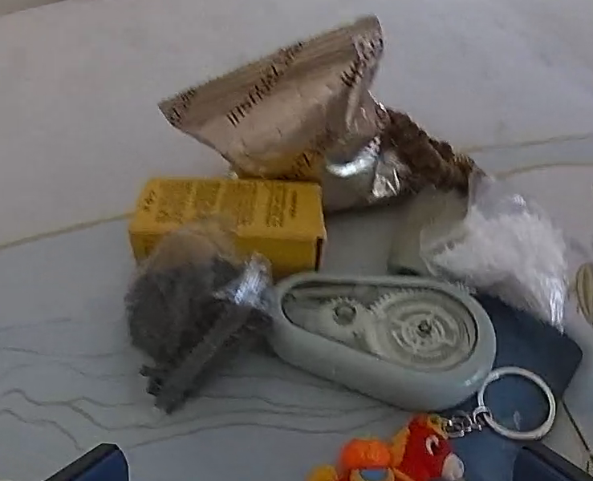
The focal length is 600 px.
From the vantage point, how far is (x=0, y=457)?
17.9 cm

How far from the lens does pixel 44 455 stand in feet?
0.593

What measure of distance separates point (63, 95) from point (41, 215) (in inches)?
4.59

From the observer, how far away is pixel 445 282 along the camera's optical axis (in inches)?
8.64

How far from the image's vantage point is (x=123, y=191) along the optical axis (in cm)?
28.1

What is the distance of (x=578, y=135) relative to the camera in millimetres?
329

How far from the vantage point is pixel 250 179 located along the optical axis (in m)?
0.240

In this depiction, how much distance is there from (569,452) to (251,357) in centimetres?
11.8

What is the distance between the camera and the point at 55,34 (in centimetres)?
41.9

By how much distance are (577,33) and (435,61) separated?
0.167m

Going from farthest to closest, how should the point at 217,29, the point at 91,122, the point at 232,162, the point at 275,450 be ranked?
the point at 217,29, the point at 91,122, the point at 232,162, the point at 275,450

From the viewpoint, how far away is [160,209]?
0.734ft

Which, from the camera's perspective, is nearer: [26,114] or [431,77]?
[26,114]

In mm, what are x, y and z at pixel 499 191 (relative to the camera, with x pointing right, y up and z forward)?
(98, 25, 281)

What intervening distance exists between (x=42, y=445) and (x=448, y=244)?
0.169 meters

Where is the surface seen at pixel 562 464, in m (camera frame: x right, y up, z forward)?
(0.056, -0.046, 0.112)

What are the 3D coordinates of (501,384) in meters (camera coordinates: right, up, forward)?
(0.073, -0.051, 0.202)

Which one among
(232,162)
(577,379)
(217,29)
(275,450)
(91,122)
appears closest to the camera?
(275,450)

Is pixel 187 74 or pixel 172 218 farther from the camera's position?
pixel 187 74

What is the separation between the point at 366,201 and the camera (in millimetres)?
256

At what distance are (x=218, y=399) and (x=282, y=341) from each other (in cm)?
3.0

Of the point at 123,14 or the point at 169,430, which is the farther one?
the point at 123,14

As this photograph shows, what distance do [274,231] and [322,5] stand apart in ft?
0.985
